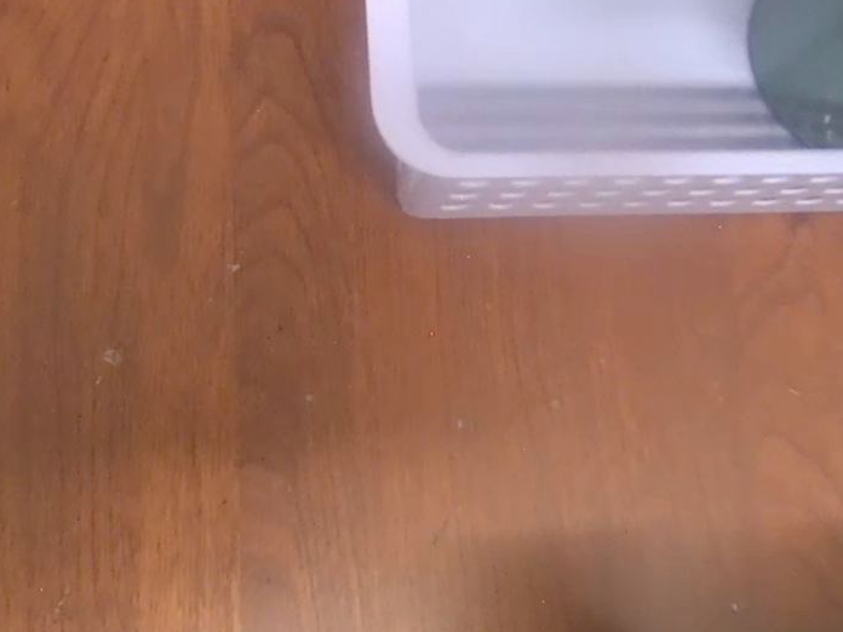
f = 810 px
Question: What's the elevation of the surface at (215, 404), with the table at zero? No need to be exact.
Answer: 0 inches.

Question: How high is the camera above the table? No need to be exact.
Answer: 11 inches.

